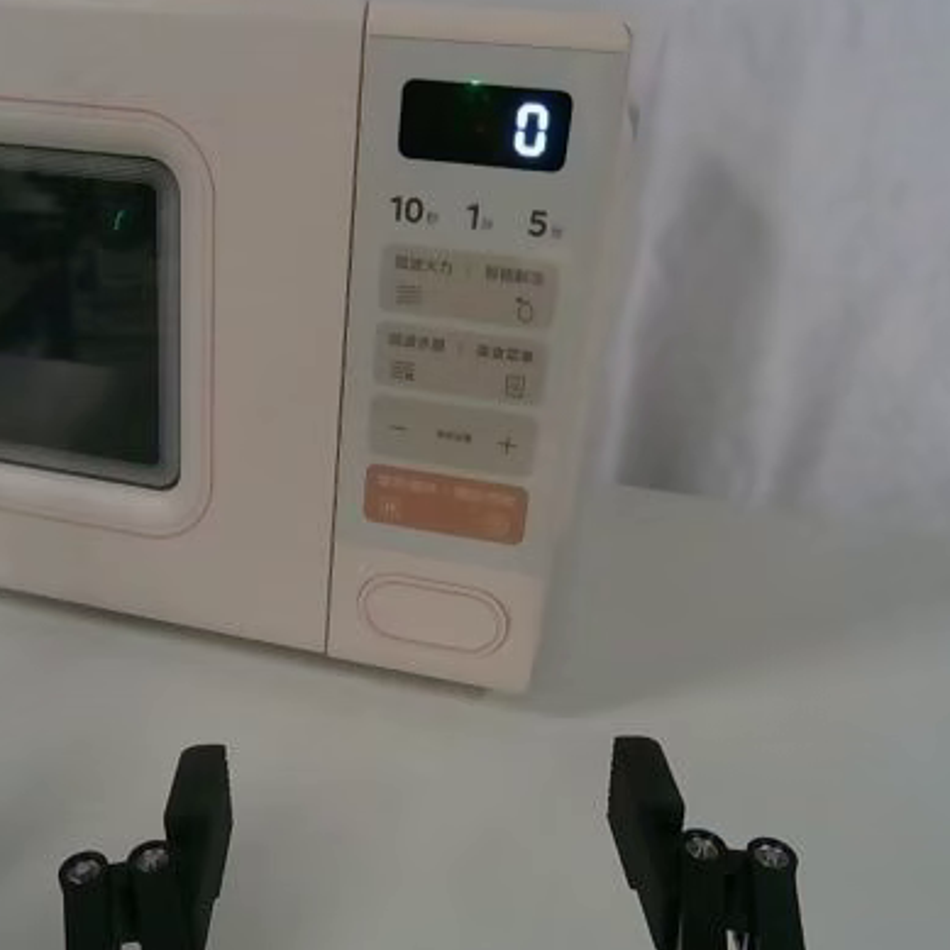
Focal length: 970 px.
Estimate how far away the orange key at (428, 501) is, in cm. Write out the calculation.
Real span ≈ 5.8 cm
Opposite edges: (364, 491), (523, 517)
Span in pixels = √((523 − 364)² + (517 − 491)²) = 161 px
Depth = focal length × real span / span in pixels = 970 × 5.8 / 161 = 34.9 cm
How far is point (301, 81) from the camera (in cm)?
30.4
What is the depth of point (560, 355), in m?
0.317
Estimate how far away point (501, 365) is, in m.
0.322
